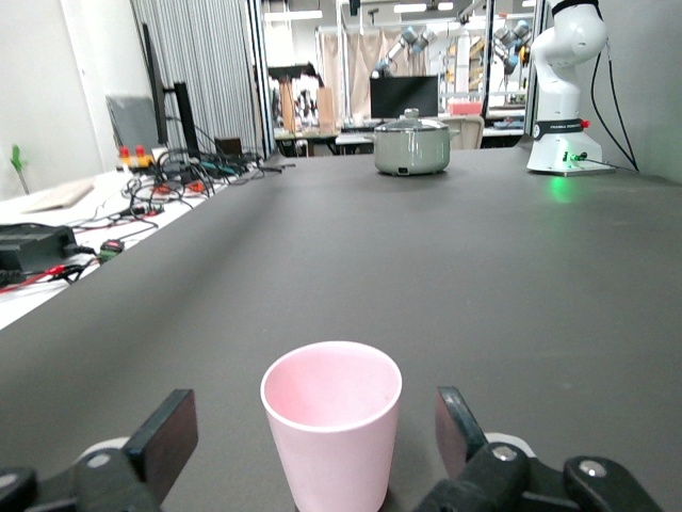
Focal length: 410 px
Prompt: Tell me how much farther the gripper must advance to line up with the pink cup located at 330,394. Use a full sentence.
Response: The along-axis distance from the fingertips to the pink cup located at 330,394 works out to 0.094 meters.

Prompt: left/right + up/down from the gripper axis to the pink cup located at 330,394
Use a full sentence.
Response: The sideways and vertical offset from the gripper's axis to the pink cup located at 330,394 is 0.002 meters right and 0.030 meters down.

